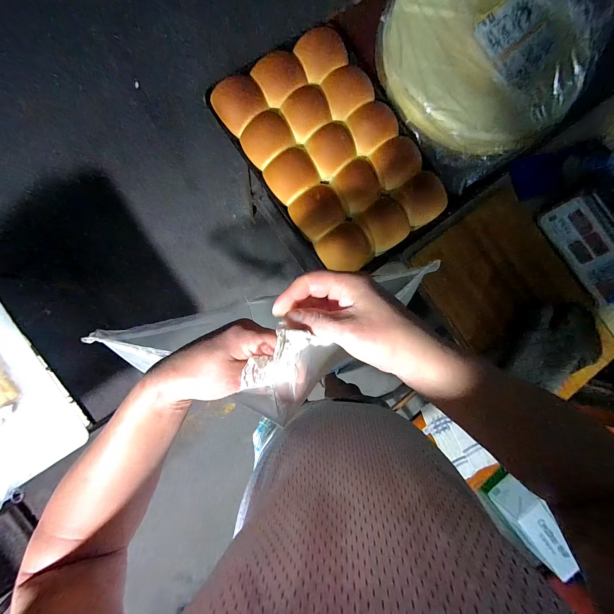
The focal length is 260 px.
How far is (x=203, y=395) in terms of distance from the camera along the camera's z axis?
252 mm

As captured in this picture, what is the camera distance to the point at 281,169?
674mm

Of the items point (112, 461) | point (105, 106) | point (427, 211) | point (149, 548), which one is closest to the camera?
point (112, 461)

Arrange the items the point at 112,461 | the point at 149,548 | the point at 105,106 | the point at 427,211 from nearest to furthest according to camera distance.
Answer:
the point at 112,461, the point at 427,211, the point at 105,106, the point at 149,548

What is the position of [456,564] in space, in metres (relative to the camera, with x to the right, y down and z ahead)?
(0.107, 0.184, 0.189)

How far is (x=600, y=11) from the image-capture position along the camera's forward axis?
68.7 cm

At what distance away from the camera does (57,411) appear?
26.12 inches

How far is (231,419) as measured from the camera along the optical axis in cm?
149.2

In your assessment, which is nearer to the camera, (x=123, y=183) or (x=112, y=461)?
(x=112, y=461)

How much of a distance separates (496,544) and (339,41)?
3.281 feet

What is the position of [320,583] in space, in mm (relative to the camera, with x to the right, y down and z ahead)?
(10, 202, 194)

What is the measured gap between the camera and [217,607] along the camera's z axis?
19.3 cm

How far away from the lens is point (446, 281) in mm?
722

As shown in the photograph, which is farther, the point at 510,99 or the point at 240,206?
the point at 240,206

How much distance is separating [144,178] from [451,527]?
5.566ft

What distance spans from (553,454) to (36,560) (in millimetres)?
868

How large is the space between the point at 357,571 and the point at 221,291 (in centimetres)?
142.5

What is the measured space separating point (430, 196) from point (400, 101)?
0.269 meters

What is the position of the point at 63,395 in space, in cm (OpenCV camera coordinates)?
(-61.0, 22.2, 66.4)

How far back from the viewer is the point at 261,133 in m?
0.680

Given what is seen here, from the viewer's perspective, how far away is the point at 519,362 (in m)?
0.702

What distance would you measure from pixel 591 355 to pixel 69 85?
6.618 ft

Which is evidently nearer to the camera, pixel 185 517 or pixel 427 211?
pixel 427 211
